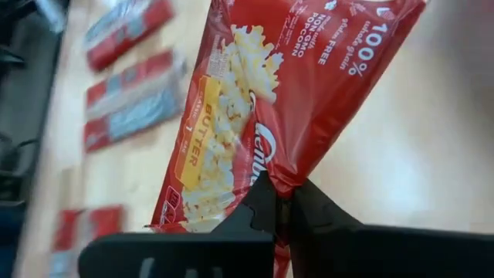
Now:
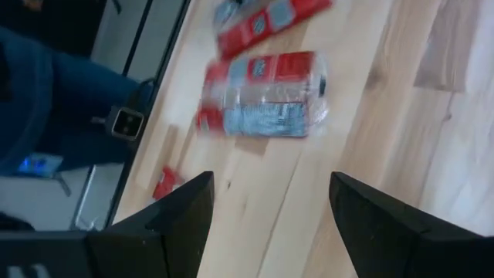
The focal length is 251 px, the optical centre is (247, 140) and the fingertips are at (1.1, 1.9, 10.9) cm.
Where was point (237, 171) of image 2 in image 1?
[139, 172]
